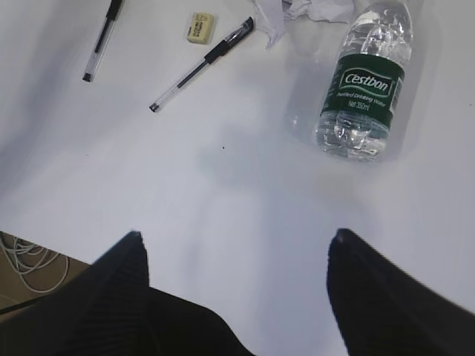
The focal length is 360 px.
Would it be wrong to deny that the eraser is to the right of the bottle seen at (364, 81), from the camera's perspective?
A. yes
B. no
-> B. no
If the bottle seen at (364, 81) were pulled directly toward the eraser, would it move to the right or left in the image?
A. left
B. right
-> A. left
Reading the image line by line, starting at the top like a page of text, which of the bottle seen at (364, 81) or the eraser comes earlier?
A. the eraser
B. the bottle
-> A. the eraser
